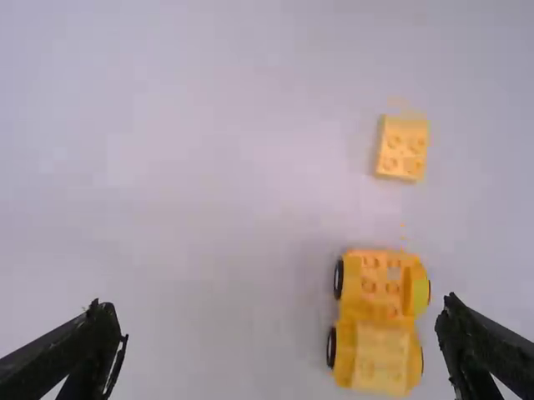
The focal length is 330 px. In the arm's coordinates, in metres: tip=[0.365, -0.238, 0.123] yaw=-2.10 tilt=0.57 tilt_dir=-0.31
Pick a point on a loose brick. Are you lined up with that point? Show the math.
Loose brick: at (403, 148)
Where the gripper would land: (303, 268)
Gap right in the picture ≈ 0.071 m
Gap up in the picture ≈ 0.084 m
Picture right, in the arm's axes = (cos(yaw), sin(yaw)) = (cos(-2.10), sin(-2.10)) = (-0.505, -0.863)
Picture up, in the arm's axes = (-sin(yaw), cos(yaw)) = (0.863, -0.505)
Move = gap right × picture right + gap up × picture up = 0.071 × (-0.505, -0.863) + 0.084 × (0.863, -0.505) = (0.037, -0.104) m
New position = tip + move = (0.365, -0.238) + (0.037, -0.104) = (0.402, -0.342) m
Length of the move = √(0.037² + (-0.104)²) = 0.110 m
Lined up (within 0.02 m)? 0.110 ≥ 0.02, so no
